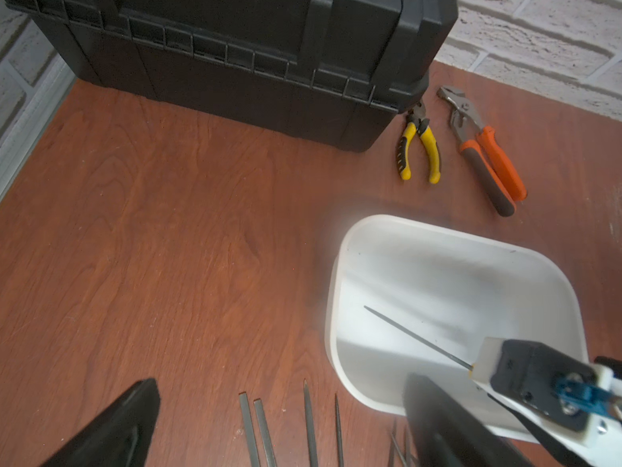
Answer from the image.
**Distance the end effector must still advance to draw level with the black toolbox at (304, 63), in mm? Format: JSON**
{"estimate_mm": 228}

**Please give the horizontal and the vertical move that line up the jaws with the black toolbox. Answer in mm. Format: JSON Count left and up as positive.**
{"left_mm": -19, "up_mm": 109}

